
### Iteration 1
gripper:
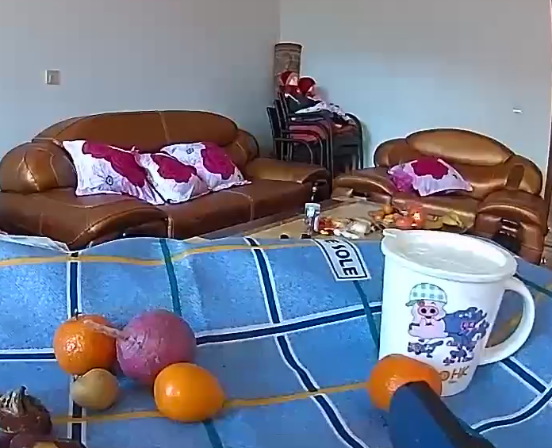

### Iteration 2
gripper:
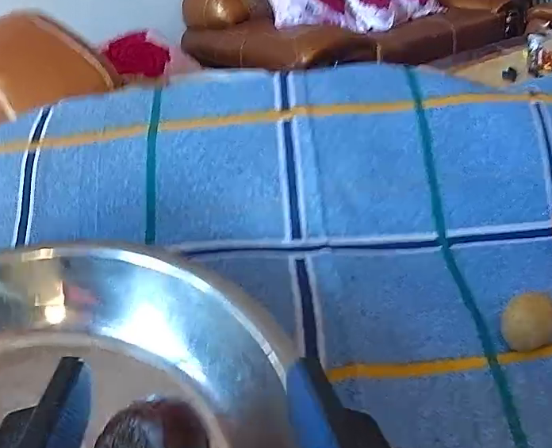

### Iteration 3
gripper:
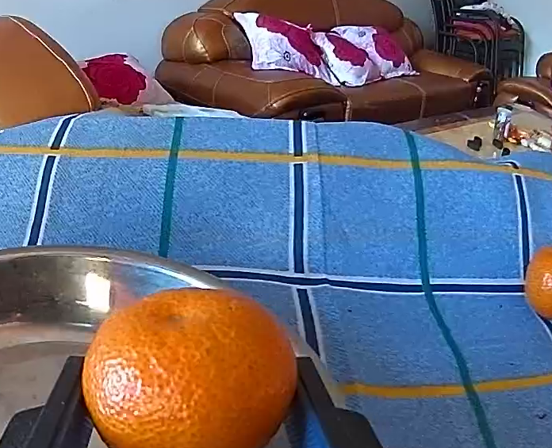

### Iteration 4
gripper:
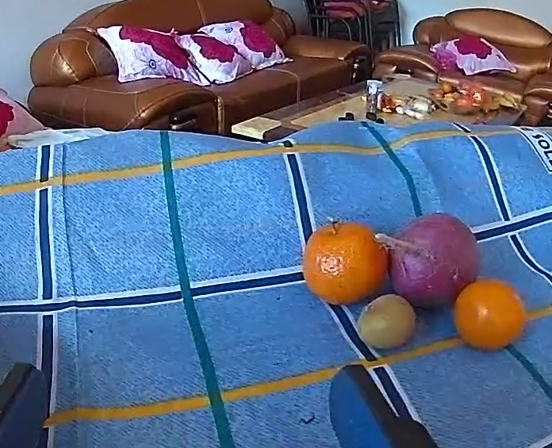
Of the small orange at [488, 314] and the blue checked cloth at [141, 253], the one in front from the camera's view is the small orange.
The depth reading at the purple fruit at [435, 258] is twenty-four centimetres.
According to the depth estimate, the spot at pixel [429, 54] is three hundred nineteen centimetres from the camera.
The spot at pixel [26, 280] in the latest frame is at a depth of twenty-five centimetres.
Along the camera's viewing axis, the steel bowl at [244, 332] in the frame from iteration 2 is seventeen centimetres out.
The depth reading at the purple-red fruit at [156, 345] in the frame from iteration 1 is twenty-nine centimetres.
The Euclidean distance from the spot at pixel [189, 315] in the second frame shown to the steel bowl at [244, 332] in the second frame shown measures three centimetres.
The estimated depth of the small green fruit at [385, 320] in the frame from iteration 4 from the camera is twenty-three centimetres.
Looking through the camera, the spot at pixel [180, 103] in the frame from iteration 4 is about two hundred three centimetres away.
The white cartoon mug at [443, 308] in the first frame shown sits twenty-nine centimetres from the camera.
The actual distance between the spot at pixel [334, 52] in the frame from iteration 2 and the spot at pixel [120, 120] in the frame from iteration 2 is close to one hundred eighty-three centimetres.
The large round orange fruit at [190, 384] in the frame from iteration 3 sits nine centimetres from the camera.
